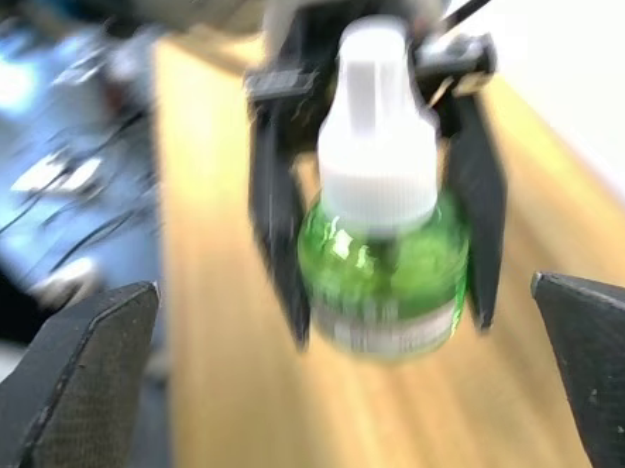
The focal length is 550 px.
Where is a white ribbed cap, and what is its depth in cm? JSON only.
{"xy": [378, 133], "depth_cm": 10.5}
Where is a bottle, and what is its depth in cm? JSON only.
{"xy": [381, 238], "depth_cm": 11.7}
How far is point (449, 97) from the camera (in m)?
0.166
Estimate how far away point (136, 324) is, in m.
0.088
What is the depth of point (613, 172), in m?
0.368
